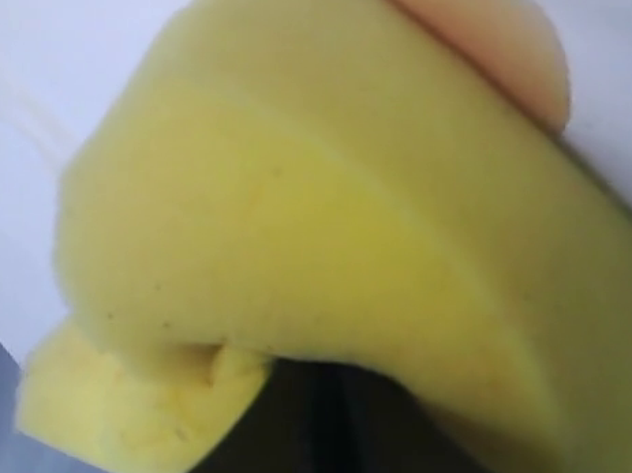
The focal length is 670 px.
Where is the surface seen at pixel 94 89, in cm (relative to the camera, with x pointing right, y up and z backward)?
(-6.9, 4.6, -21.2)

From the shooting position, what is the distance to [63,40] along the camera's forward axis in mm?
200

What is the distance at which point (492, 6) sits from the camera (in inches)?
4.43

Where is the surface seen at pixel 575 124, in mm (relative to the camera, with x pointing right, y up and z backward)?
(47, 20, -121)

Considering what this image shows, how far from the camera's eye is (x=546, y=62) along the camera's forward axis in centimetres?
11.4

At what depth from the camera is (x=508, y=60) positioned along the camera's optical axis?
11.8 cm

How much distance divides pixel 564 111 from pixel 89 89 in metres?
0.151

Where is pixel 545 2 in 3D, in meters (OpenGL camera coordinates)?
(0.036, 0.037, -0.107)

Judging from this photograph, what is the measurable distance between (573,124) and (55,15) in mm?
145

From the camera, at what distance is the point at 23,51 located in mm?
219

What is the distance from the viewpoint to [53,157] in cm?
27.4

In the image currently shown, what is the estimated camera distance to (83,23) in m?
0.187

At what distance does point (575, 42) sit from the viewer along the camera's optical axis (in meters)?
0.109

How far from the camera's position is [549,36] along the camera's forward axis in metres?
0.111
